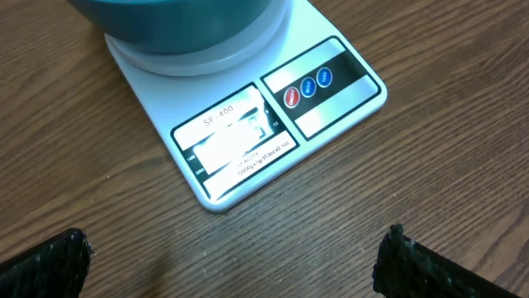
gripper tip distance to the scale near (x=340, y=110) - 5.7 in
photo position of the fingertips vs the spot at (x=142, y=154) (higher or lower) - Lower
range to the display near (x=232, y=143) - 7.9 in
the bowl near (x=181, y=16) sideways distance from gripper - 1.1 in left
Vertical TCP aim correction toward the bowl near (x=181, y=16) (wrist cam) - Up
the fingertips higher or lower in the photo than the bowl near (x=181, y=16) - Lower
